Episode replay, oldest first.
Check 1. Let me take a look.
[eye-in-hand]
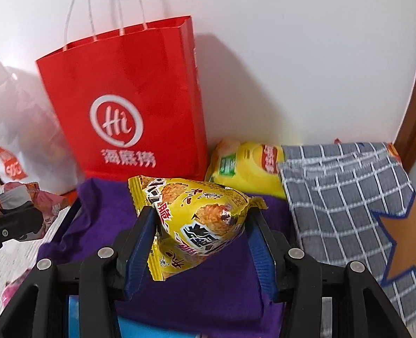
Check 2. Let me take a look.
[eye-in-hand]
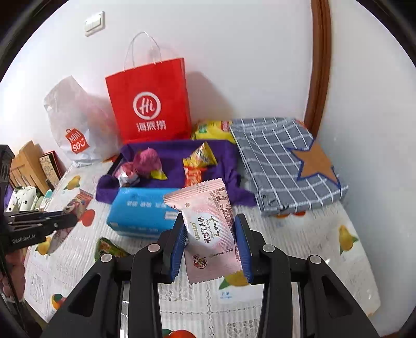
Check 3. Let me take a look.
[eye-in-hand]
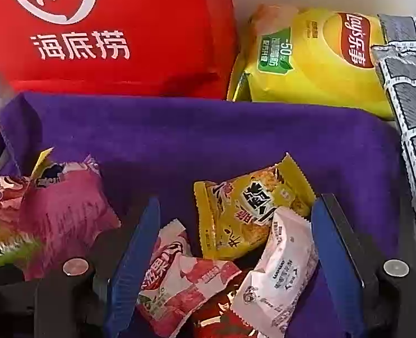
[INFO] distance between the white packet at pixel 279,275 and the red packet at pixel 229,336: 48 millimeters
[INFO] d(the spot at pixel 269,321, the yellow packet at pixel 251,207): 70 millimeters
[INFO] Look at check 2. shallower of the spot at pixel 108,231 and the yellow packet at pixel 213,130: the spot at pixel 108,231
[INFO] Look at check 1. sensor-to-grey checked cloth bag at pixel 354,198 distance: 292 millimeters
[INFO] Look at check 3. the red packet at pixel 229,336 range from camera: 186 millimeters
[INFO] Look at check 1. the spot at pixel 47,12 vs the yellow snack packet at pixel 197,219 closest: the yellow snack packet at pixel 197,219
